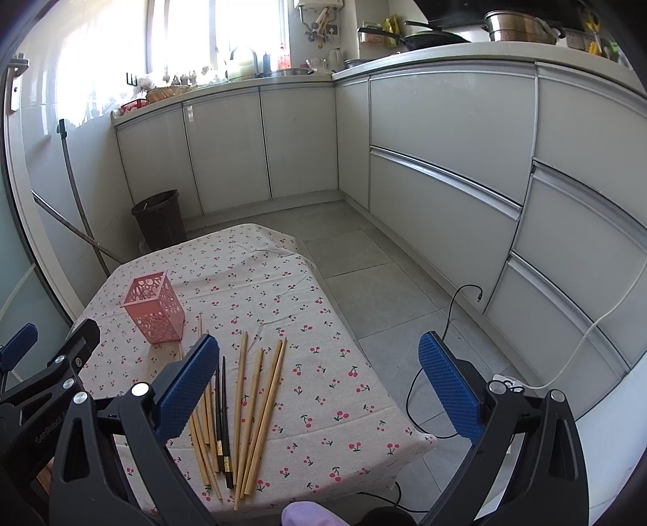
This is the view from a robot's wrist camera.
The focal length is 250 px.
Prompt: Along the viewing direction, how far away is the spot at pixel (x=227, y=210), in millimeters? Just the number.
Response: 1319

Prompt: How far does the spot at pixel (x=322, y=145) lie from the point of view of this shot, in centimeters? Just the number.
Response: 127

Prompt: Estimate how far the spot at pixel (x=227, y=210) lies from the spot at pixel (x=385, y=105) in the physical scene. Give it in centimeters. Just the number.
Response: 99

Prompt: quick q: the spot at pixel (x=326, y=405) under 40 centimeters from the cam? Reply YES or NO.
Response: YES.

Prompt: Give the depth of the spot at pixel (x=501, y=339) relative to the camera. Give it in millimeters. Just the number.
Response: 541

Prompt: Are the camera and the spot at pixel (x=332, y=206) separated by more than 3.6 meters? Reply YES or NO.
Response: NO.

